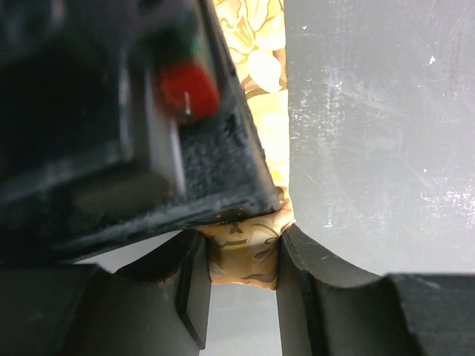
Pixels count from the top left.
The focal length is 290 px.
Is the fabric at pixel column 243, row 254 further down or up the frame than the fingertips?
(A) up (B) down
B
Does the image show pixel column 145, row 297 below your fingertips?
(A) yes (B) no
A
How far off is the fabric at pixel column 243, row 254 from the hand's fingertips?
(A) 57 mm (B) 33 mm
B
